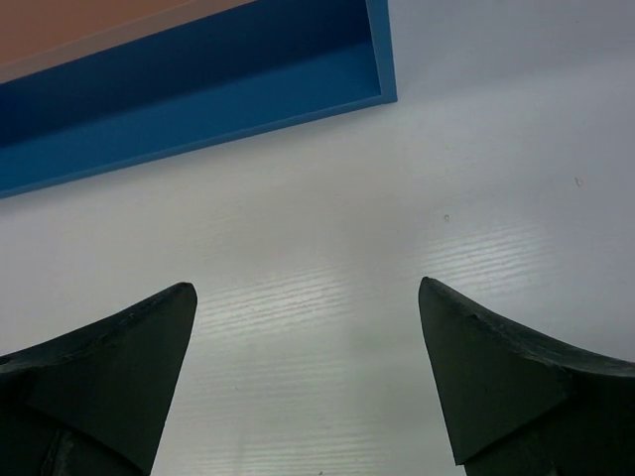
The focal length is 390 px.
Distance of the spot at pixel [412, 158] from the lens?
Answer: The depth is 30.5cm.
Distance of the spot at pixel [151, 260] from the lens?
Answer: The depth is 34.1cm.
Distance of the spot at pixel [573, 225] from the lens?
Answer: The depth is 26.7cm.
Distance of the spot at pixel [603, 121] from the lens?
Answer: The depth is 27.7cm.
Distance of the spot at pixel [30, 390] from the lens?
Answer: The depth is 6.5cm.
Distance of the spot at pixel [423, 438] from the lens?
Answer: The depth is 25.9cm.
